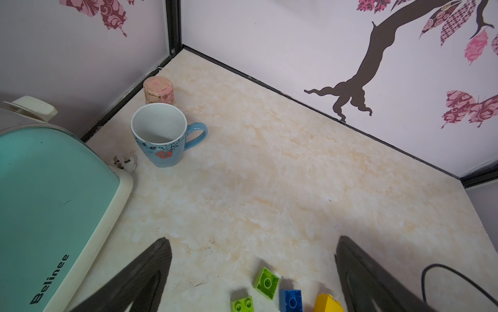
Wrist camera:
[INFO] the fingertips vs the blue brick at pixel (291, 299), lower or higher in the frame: Higher.
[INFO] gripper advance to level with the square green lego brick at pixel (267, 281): 10.5 centimeters.
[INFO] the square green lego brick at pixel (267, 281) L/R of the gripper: Right.
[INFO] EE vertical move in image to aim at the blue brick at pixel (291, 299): Down.
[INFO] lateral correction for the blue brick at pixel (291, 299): Right.
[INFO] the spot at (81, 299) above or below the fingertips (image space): Below.
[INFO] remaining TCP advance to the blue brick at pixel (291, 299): 8.9 centimeters.
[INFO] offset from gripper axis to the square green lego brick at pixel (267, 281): Right by 2.7 centimeters and down by 22.8 centimeters.
